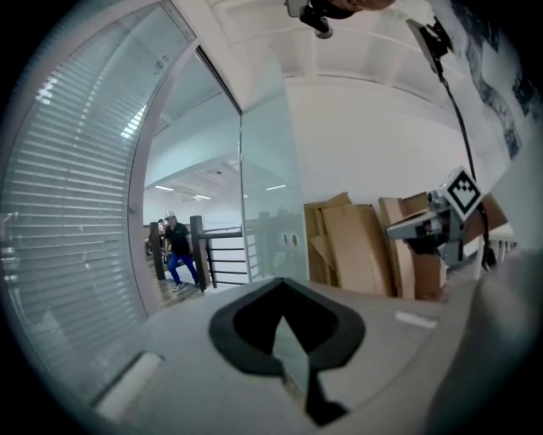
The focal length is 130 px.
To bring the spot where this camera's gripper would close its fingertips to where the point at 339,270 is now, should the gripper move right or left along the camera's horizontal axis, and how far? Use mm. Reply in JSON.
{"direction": "right", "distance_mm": 441}

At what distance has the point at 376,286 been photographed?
0.75m

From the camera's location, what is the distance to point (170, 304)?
3.963 feet

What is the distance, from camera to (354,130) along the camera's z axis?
3.868ft

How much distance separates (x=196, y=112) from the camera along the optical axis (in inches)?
71.12

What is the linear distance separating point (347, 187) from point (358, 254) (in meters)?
0.66

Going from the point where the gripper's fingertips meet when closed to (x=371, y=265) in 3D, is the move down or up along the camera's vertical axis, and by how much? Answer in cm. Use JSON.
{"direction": "down", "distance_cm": 32.8}

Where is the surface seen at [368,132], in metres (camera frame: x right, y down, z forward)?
(1.099, -0.982, 1.143)

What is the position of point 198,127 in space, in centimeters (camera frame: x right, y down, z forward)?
(-134.2, -153.3, 177.5)

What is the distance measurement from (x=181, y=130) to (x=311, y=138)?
2419 mm

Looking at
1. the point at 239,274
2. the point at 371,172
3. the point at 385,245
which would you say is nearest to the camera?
the point at 385,245

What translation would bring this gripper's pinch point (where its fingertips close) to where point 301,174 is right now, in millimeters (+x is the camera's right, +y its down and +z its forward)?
(260, -467, 1130)

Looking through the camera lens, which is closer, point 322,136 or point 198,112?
point 322,136

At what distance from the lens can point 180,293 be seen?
4.965ft

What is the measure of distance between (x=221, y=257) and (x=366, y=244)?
177.0 cm

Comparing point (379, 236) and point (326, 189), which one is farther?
point (326, 189)

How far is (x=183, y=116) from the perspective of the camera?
1.87 metres

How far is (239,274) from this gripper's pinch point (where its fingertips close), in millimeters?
1829

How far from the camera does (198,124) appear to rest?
1.78 m

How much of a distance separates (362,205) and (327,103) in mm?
1418

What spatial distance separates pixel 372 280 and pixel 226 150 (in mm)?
2189

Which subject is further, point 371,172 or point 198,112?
point 198,112

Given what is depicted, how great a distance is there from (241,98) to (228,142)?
748mm

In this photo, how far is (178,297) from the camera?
1.40 metres

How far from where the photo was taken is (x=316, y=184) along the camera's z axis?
1.21 metres

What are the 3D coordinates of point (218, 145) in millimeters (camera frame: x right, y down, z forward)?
(-843, -1043, 1677)

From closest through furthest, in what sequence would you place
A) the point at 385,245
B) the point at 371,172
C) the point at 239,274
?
the point at 385,245 → the point at 371,172 → the point at 239,274
